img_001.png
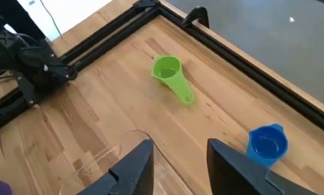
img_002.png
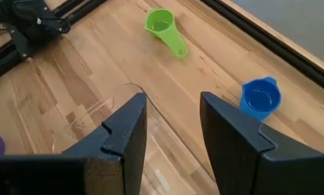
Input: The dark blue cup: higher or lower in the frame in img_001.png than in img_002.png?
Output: Lower
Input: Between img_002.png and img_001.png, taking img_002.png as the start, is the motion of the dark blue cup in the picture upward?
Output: No
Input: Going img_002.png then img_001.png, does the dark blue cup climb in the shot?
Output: No
